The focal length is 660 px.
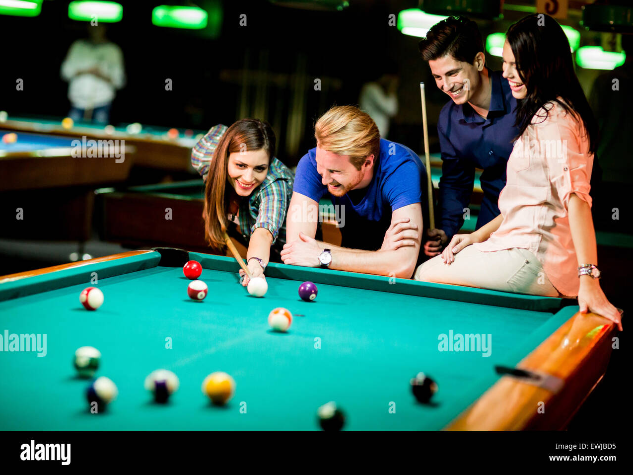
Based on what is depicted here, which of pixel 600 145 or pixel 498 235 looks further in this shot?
pixel 600 145

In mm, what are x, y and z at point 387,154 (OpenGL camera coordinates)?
(302, 354, -2827)

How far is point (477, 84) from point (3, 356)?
2.12 meters

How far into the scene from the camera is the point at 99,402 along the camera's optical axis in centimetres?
123

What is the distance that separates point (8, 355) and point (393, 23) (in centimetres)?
911

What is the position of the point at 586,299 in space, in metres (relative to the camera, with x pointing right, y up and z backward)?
(0.81, -0.19, -1.99)

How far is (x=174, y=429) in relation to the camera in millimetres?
1186

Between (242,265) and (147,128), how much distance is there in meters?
5.59

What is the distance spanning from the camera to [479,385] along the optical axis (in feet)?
4.45

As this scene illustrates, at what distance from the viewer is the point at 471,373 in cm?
151

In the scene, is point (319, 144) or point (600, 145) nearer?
point (319, 144)

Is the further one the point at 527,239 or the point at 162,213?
the point at 162,213

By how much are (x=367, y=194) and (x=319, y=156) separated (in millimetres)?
305

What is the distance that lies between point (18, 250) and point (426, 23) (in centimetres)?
387

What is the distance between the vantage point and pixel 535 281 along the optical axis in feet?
7.52

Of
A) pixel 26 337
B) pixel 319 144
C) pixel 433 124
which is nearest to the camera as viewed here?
pixel 26 337

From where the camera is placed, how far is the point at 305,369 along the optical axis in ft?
4.94

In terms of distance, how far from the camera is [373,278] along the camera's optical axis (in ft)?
7.82

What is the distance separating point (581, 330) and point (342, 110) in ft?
4.42

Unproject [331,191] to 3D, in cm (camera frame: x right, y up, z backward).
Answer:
(6, 19, -273)

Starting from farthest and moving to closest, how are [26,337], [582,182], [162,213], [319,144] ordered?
[162,213] > [319,144] > [582,182] > [26,337]

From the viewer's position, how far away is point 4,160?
174 inches

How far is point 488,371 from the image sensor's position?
1520 mm
